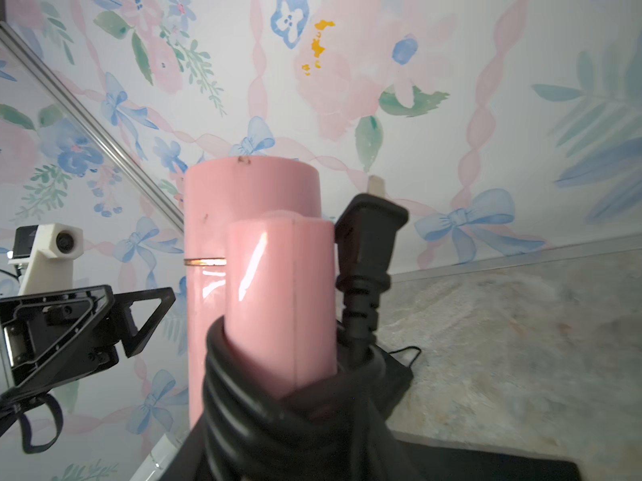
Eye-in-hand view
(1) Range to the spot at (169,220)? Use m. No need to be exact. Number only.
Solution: 0.82
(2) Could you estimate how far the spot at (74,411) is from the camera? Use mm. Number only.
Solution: 567
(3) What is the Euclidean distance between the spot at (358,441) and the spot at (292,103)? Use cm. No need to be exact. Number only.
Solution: 49
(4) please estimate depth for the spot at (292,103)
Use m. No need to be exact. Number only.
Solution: 0.47
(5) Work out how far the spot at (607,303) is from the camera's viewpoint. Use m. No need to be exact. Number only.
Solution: 0.36
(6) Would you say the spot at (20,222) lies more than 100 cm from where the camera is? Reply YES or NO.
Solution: NO
